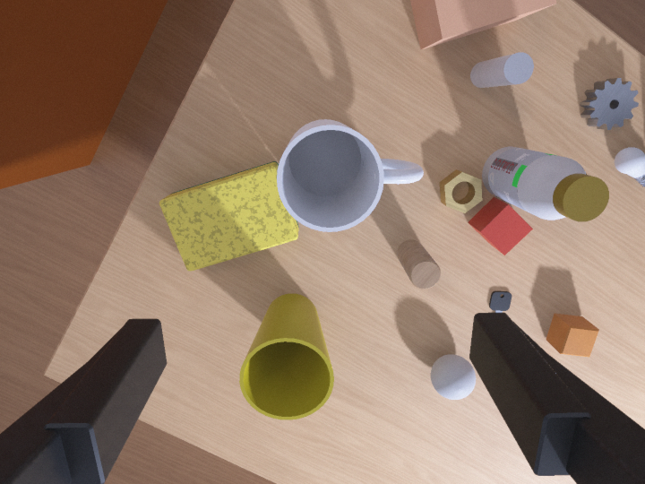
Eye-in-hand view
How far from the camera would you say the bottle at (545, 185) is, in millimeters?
~309 millimeters
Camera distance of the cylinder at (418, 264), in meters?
~0.366 meters
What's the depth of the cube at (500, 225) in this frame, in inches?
~15.2 inches
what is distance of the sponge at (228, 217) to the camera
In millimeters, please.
~375 millimeters
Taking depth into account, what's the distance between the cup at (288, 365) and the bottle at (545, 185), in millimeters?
~257 millimeters
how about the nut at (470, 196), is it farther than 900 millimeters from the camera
nope
